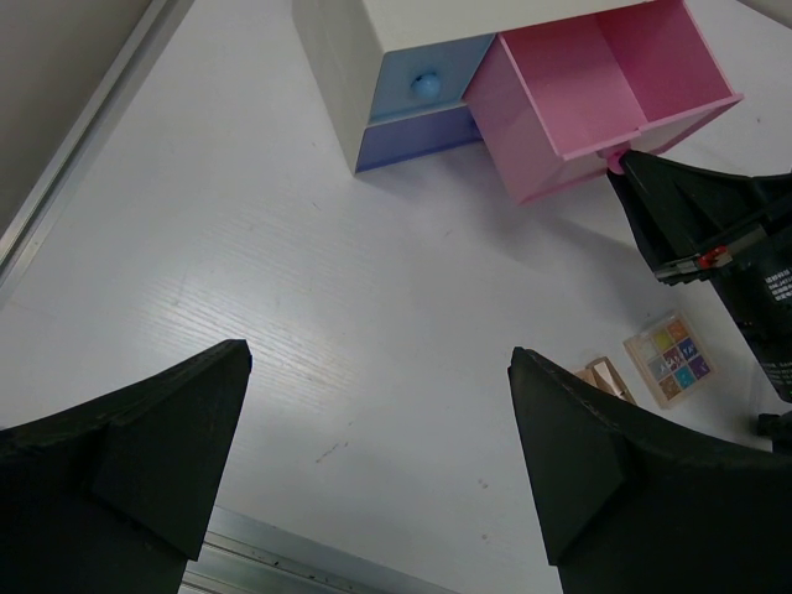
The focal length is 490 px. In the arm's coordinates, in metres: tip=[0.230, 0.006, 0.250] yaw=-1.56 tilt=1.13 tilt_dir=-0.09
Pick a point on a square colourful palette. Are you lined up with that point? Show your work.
Square colourful palette: at (670, 359)
Spot straight below the gripper: (325, 394)
Offset right in the picture ≈ 0.313 m
Offset up in the picture ≈ 0.036 m
Picture right, in the arm's axes = (cos(yaw), sin(yaw)) = (cos(-1.56), sin(-1.56)) = (0.011, -1.000)
Picture up, in the arm's axes = (-sin(yaw), cos(yaw)) = (1.000, 0.011)
Move = offset right · picture right + offset up · picture up = 0.313 · (0.011, -1.000) + 0.036 · (1.000, 0.011) = (0.039, -0.313) m
Target = tip + move = (0.230, 0.006) + (0.039, -0.313) = (0.269, -0.307) m
Distance to move = √(0.039² + (-0.313)²) = 0.315 m
Lined up (within 0.02 m)? 0.315 ≥ 0.02, so no
